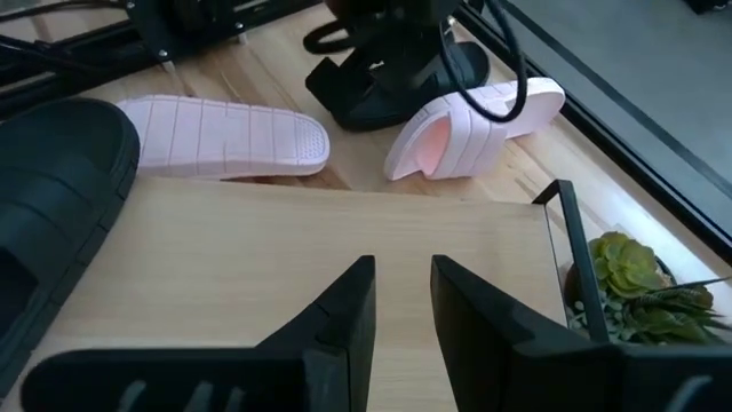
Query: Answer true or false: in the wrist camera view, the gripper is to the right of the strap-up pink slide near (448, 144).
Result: false
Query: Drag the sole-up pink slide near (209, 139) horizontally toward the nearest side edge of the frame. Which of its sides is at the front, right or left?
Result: left
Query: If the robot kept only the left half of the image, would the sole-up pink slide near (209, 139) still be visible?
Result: yes
